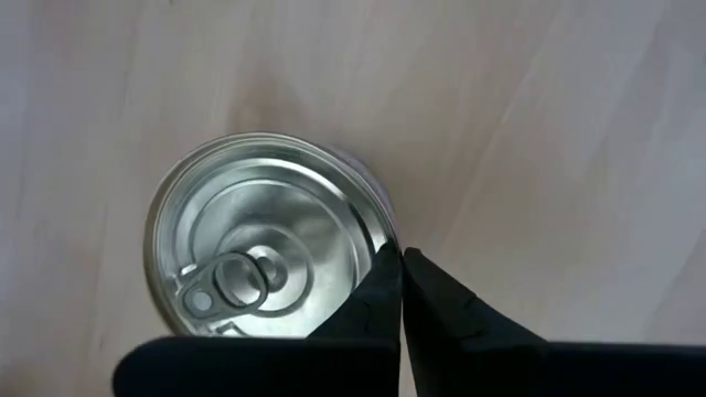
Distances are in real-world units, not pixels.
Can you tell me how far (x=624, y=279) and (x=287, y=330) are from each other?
4.67 inches

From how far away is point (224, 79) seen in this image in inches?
5.17

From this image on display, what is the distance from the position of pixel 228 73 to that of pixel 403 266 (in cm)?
9.5

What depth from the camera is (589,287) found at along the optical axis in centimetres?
12.9

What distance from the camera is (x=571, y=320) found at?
0.132 meters

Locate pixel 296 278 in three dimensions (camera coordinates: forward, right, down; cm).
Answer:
(10.8, -1.8, 2.3)

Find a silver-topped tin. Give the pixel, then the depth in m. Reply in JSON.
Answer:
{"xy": [266, 236], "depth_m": 0.106}

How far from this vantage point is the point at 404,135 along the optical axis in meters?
0.126

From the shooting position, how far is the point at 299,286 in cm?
10.8

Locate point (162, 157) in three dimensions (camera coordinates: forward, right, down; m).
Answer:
(0.142, -0.077, -0.018)

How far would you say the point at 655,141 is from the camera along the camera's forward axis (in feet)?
0.376

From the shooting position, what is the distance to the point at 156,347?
3.5 centimetres

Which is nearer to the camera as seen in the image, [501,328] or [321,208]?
[501,328]

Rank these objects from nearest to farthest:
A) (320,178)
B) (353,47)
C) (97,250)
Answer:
(320,178), (353,47), (97,250)

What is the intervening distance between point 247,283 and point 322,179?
39mm

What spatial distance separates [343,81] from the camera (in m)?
0.125

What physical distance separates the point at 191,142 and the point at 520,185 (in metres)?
0.124

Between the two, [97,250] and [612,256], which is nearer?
[612,256]
